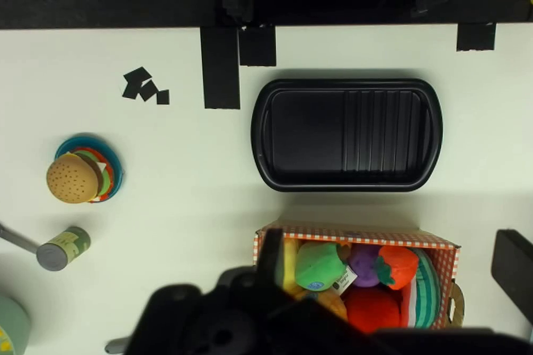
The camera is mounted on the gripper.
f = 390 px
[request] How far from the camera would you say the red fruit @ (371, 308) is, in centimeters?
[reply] About 52.1 centimeters
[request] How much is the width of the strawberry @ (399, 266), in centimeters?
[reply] About 5.0 centimeters
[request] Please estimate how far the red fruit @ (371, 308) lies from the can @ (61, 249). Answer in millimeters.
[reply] About 440 millimeters
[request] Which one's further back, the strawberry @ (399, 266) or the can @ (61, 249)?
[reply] The can
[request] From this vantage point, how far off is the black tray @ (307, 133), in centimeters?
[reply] About 54.3 centimeters
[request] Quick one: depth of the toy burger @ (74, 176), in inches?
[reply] About 20.2 inches
